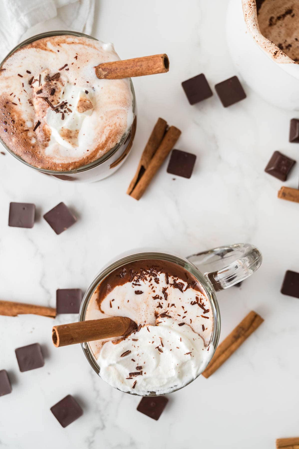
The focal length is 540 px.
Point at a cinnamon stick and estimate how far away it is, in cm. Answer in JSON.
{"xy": [91, 330], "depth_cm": 30.5}
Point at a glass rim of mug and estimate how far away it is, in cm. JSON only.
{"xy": [145, 257], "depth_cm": 34.1}
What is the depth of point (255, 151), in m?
0.40
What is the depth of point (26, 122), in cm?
32.4
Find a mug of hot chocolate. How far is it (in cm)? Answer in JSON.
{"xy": [157, 317], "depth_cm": 33.3}
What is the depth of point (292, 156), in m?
0.40
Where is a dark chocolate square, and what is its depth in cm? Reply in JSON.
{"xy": [67, 410], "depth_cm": 40.4}
